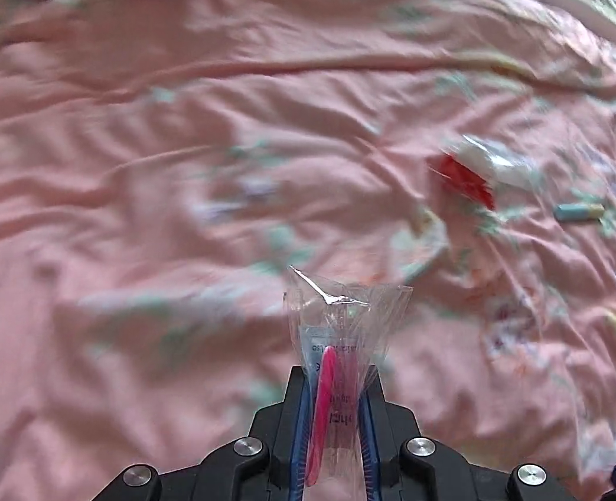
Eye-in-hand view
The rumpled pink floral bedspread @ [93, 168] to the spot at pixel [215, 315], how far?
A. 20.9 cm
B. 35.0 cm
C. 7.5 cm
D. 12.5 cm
A. 20.9 cm
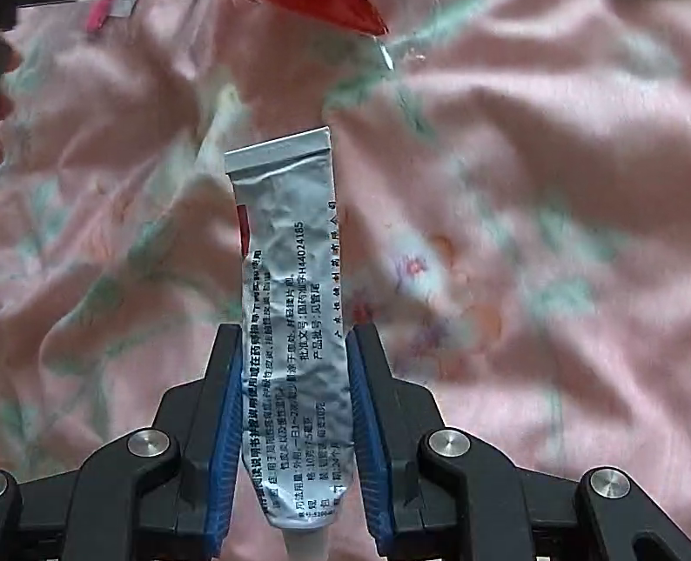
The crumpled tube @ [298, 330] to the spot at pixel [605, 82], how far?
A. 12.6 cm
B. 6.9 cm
A. 12.6 cm
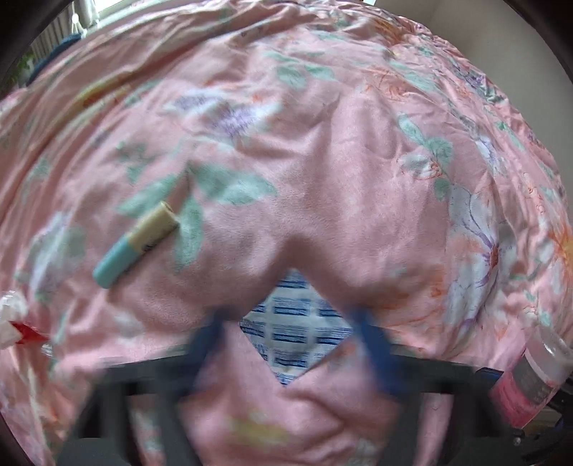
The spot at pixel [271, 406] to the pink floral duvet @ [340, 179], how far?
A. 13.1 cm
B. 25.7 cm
A. 13.1 cm
